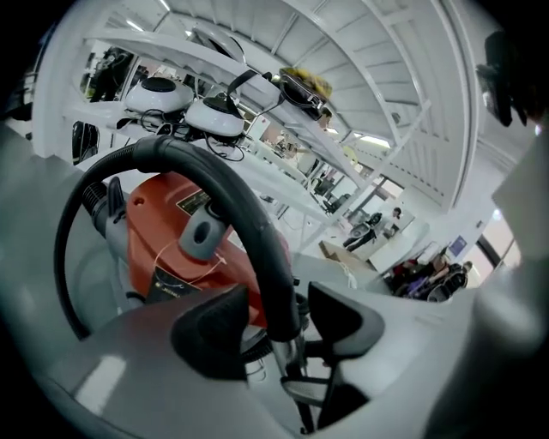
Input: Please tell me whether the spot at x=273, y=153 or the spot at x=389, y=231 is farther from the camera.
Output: The spot at x=389, y=231
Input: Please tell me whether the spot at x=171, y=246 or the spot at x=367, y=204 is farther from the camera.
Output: The spot at x=367, y=204
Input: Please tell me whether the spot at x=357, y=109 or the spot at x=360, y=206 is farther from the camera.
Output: The spot at x=360, y=206
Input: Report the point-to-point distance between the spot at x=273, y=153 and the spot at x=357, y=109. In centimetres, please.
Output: 82.5 cm
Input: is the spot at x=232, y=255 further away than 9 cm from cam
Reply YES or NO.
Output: YES
